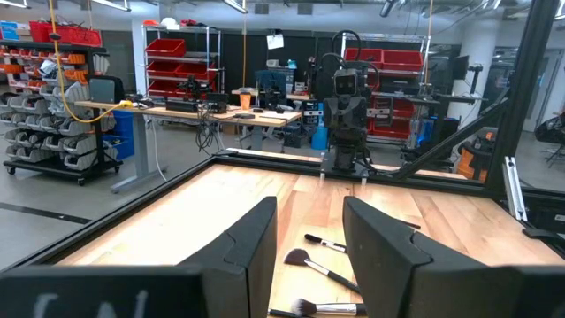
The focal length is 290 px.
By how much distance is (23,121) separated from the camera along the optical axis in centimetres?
266.5

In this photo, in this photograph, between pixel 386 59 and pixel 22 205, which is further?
pixel 386 59

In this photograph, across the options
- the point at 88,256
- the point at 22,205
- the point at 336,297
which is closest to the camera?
the point at 336,297

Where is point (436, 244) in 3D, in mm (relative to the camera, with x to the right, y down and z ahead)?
(36, 20, 67)

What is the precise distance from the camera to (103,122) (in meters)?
2.83

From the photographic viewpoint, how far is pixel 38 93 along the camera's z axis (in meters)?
2.58

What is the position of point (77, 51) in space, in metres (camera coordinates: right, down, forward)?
(-1.773, -0.925, 2.478)

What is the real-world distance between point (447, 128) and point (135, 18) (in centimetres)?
494.5

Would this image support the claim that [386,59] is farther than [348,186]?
Yes

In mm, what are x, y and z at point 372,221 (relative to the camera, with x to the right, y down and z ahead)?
(26, 18, 81)

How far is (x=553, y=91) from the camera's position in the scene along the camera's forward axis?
3.79 meters

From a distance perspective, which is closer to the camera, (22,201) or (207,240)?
(207,240)

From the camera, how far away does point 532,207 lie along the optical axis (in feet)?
2.06

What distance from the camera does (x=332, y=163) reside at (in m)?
0.80

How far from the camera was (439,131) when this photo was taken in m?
3.31

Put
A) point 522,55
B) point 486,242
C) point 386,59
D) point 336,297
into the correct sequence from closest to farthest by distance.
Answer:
point 336,297
point 486,242
point 522,55
point 386,59

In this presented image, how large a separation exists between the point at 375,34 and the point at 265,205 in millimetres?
4714

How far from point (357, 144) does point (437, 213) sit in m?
0.25

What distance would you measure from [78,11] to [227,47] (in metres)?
2.12

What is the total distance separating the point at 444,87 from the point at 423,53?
2.305 ft

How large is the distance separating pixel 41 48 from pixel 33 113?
591 millimetres

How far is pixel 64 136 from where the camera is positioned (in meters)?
2.65

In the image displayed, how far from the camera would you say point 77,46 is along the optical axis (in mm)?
2426
